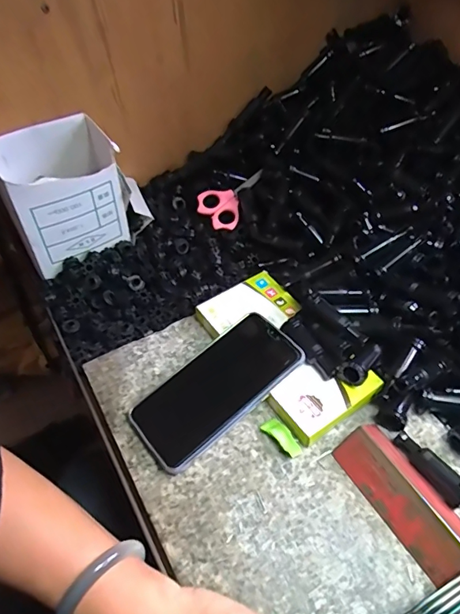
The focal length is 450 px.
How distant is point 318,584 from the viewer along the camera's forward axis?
333mm

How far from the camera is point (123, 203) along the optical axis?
1.730 ft

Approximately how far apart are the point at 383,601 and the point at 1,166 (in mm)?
533

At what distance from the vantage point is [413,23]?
25.22 inches

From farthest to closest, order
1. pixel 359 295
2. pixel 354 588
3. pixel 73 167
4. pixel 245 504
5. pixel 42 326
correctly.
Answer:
1. pixel 42 326
2. pixel 73 167
3. pixel 359 295
4. pixel 245 504
5. pixel 354 588

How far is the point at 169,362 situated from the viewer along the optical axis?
18.05 inches

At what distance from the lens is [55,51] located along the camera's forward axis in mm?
466

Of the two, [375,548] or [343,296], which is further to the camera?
[343,296]

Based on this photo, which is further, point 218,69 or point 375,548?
point 218,69

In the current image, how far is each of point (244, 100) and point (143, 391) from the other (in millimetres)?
435

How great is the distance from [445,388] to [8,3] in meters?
0.530

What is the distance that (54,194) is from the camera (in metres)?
0.462

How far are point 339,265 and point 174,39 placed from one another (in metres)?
0.313

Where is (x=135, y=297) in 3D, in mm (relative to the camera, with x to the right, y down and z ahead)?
(-109, -11, 524)

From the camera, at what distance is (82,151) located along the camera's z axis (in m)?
0.530

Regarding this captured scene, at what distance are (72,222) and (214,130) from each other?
265mm

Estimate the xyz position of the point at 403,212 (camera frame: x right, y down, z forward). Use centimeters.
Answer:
(18.6, -10.2, 49.3)

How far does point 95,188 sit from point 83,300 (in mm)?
126

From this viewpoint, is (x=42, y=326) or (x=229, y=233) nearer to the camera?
(x=229, y=233)

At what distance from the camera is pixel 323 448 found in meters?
0.398

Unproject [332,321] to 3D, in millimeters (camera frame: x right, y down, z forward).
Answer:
(96, 14, 432)

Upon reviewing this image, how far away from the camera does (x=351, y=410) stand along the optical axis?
0.406 meters

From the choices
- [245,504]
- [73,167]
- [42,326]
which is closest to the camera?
[245,504]
